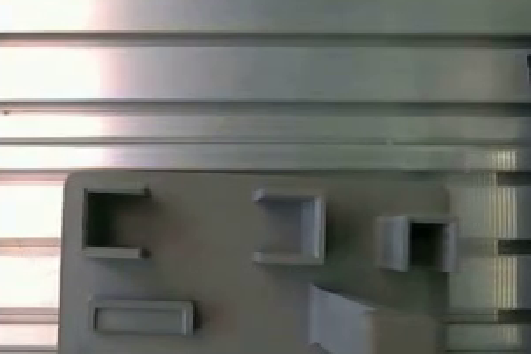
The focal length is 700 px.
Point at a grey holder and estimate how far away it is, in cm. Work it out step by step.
Location: (412, 240)
Endpoints: (377, 243), (456, 243)
Size in the image = 456 - 377 = 79 px
Real size ~ 4.1 cm
Depth = focal length * real size / size in the image = 700 * 4.1 / 79 = 36.3 cm
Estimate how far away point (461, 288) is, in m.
0.397
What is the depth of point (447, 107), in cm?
40.2
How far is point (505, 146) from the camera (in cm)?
40.0
